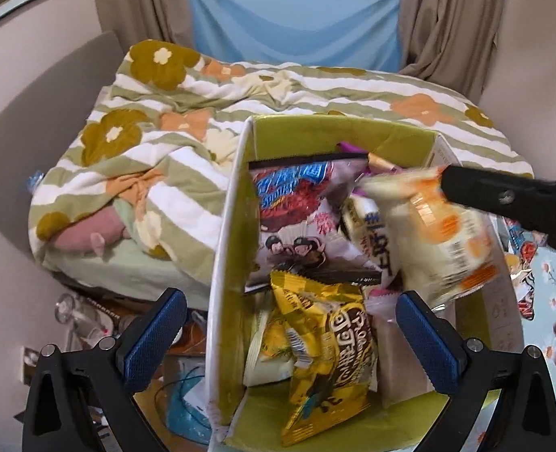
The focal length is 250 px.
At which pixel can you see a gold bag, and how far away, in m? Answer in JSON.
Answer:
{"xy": [326, 352], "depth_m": 0.129}

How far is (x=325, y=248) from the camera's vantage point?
167mm

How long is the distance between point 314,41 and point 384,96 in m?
0.64

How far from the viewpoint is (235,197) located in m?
0.21

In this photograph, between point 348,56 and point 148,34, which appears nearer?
point 148,34

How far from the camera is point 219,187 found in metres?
0.57

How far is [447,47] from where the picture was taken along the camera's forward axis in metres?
0.82

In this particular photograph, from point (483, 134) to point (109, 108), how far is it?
156.5cm

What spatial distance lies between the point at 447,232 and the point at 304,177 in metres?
0.11

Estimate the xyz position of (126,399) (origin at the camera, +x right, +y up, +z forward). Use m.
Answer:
(-0.042, -0.047, 0.046)

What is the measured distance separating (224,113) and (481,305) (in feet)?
3.00

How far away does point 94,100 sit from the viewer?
0.80 meters

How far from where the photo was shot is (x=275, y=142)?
0.28 m

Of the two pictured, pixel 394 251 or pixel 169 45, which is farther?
pixel 169 45

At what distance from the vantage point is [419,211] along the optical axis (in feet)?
0.49

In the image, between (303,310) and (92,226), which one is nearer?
(303,310)

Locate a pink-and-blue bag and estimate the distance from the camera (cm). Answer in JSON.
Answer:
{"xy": [297, 206], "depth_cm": 17.4}

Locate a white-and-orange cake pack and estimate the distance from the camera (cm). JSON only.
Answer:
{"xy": [434, 231], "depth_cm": 14.4}

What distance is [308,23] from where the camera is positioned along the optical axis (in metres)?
1.03

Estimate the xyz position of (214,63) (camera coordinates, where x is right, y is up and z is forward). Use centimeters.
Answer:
(-28.6, 69.7, 88.4)
